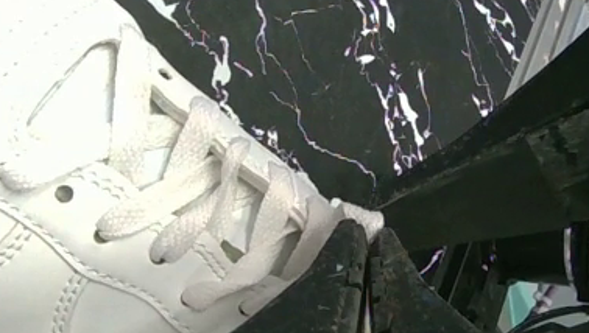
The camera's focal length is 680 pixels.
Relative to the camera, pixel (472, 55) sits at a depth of 45 centimeters.
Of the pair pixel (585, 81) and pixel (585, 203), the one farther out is pixel (585, 203).
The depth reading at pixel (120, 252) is 17 centimeters.
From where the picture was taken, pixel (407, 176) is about 15 centimeters away.
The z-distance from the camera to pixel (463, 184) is 15 centimeters.
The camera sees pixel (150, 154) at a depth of 17 centimeters.
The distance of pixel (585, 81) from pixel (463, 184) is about 4 centimeters.
